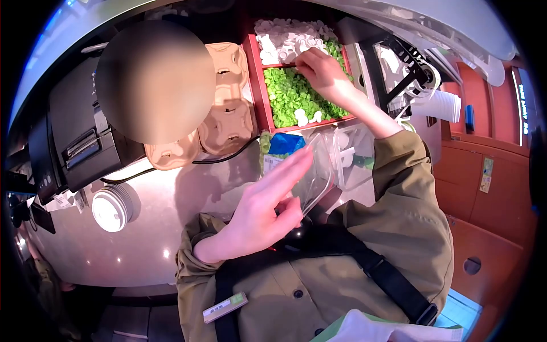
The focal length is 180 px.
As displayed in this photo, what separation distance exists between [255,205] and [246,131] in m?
0.157

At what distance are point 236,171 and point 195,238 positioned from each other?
0.509 ft

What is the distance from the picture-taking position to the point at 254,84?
31.1cm

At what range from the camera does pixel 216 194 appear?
34.2 cm

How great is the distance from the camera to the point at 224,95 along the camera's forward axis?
0.934 ft

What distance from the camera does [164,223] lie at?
302mm

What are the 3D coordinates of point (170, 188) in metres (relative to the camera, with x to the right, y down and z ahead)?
(-0.206, 0.032, 0.298)

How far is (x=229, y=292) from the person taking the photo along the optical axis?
0.204 metres

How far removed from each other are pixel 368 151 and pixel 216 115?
339mm

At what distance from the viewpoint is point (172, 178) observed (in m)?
0.297

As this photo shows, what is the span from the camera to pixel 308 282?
0.641ft

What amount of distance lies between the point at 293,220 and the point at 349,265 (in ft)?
0.364

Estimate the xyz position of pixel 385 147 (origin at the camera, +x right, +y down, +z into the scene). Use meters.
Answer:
(0.194, -0.043, 0.268)

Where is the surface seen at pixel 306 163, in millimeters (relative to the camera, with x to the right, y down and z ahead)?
(31, -9, 176)

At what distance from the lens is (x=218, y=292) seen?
8.06 inches

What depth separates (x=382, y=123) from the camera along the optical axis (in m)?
0.241

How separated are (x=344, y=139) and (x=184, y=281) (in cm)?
45.8
